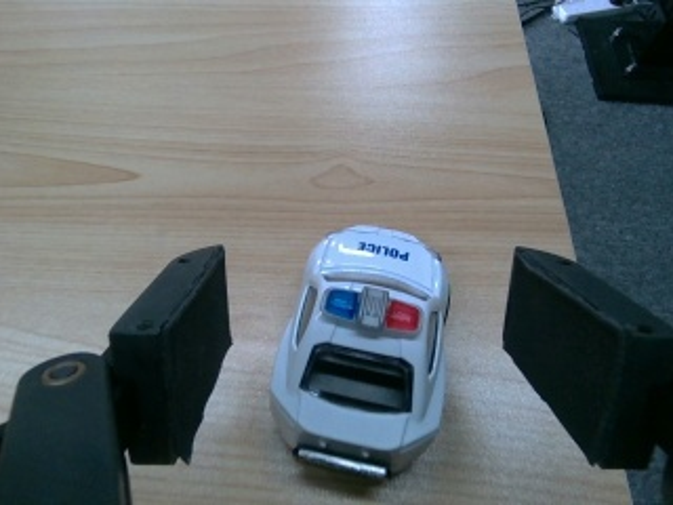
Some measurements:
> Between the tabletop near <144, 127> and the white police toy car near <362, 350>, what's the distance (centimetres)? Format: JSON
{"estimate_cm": 13.2}
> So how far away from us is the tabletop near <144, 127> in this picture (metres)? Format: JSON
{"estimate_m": 0.178}
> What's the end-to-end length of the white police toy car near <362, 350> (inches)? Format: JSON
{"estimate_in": 2.5}
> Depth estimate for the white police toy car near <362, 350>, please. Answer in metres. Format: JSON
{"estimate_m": 0.098}
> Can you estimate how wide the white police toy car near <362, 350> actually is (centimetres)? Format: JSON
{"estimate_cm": 3.9}
